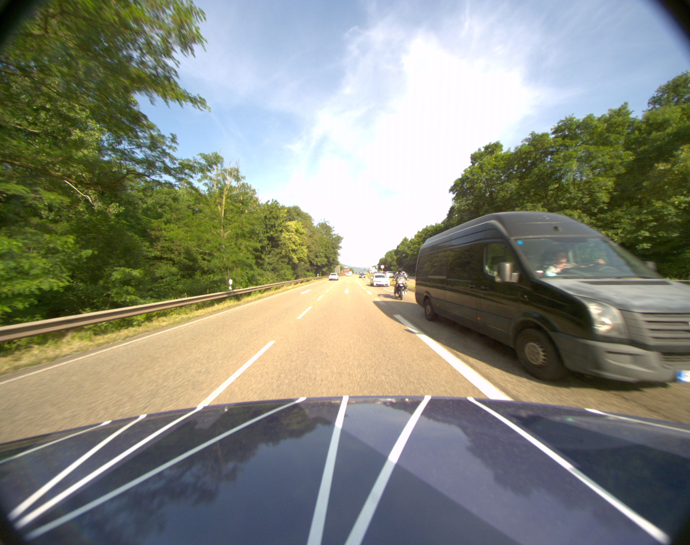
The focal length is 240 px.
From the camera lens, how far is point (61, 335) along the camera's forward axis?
558cm

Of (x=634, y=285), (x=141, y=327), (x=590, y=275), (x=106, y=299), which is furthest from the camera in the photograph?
(x=106, y=299)

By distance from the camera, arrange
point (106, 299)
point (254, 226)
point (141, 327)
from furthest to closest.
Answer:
point (254, 226)
point (106, 299)
point (141, 327)

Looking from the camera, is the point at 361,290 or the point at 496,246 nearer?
the point at 496,246

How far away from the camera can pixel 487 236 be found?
4.63m

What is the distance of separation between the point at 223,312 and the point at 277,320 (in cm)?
409

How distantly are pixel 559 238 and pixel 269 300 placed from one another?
1472 cm

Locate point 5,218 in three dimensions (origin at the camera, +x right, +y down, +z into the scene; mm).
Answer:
(-21504, -3556, 15276)

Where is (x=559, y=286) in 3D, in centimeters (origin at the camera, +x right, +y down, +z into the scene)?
(300, 16, 340)

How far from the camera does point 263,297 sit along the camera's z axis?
17351 mm

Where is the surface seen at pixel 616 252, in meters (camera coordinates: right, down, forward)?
(4.26, -0.35, 3.82)

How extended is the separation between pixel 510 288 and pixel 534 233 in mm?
1225

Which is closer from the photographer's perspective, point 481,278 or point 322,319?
point 481,278

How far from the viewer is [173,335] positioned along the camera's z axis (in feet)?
23.8

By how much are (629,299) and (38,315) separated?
53.4 ft

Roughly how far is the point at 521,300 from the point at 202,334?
26.0 feet

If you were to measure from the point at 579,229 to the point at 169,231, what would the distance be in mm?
33581

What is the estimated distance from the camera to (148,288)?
12.8 m

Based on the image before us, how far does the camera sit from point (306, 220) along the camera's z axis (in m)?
55.9

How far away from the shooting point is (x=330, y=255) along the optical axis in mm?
65953

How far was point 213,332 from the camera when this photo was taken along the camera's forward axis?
24.7 ft

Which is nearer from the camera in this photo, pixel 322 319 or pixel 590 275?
pixel 590 275

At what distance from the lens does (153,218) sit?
29077 mm
